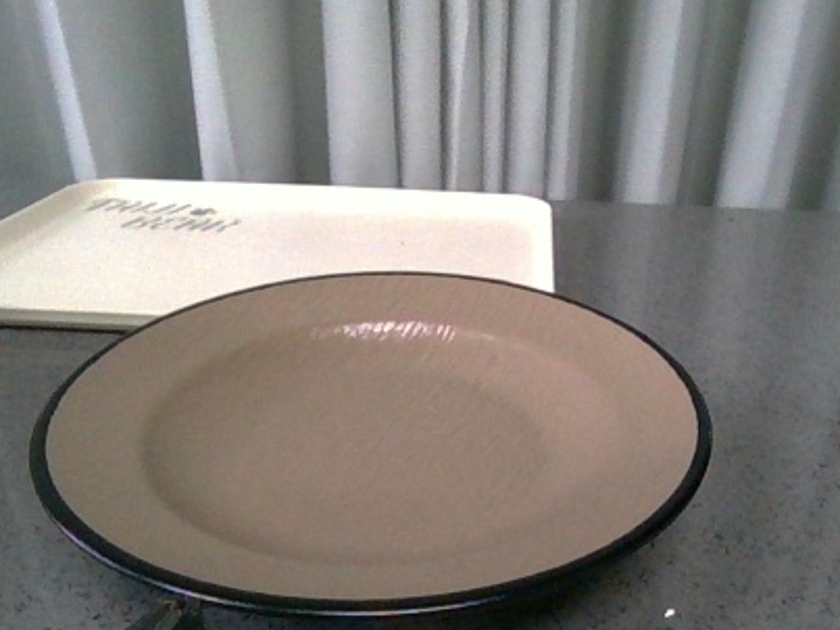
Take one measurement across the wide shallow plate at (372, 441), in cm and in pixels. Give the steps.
Real size ~ 21.3 cm
Edge pixels: (32, 444), (709, 444)
Size in pixels = 709 - 32 = 677 px
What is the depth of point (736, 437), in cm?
37.0
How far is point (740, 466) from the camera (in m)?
0.349
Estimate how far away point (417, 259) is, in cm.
56.4
